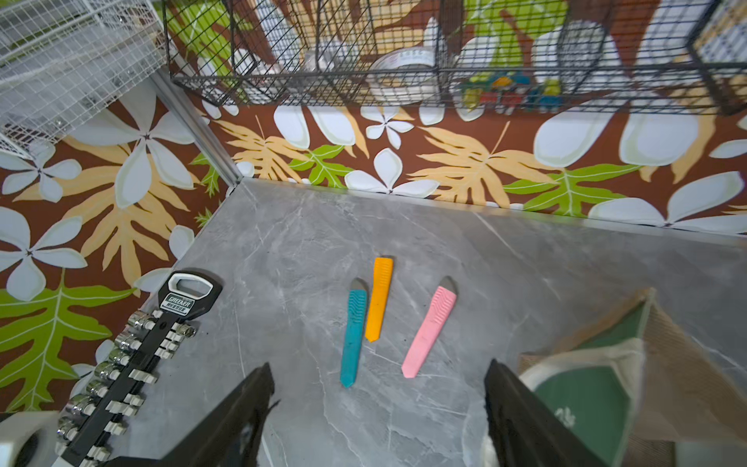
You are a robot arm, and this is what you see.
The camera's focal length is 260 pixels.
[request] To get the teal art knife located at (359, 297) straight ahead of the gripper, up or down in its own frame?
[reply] Down
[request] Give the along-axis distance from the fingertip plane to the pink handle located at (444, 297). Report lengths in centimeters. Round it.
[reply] Around 28 centimeters
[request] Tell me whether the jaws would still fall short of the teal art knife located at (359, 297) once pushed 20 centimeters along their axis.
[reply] Yes
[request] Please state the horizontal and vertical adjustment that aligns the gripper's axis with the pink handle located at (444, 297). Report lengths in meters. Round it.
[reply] 0.12 meters right, 0.19 meters down
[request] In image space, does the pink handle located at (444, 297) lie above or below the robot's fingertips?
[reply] Above
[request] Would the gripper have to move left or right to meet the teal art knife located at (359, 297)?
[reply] Left
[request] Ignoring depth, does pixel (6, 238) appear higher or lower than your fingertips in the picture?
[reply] Higher
